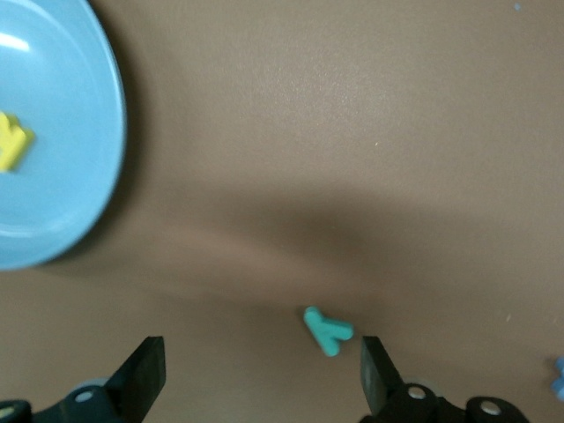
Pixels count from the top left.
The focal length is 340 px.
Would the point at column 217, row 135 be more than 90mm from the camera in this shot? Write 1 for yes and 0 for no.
1
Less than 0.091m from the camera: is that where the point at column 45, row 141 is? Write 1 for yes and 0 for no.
0
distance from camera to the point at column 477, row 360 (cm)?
21.9cm.
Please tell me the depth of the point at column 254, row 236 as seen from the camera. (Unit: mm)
220mm.
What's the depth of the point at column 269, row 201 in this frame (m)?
0.214m.
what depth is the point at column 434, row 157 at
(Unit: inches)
7.8in.
